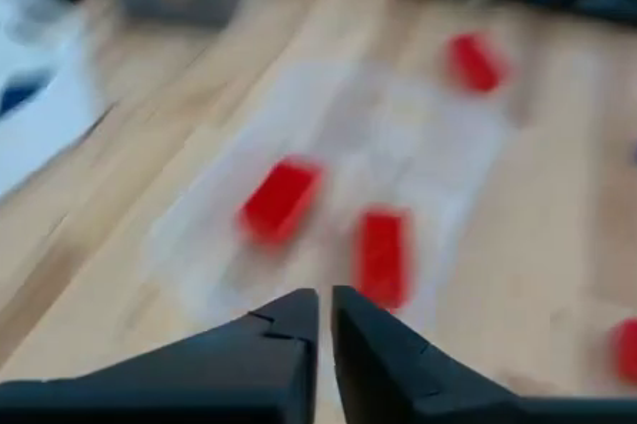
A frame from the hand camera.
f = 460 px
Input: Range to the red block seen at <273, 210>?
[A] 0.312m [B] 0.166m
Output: A
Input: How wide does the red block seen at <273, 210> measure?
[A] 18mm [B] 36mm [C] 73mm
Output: B
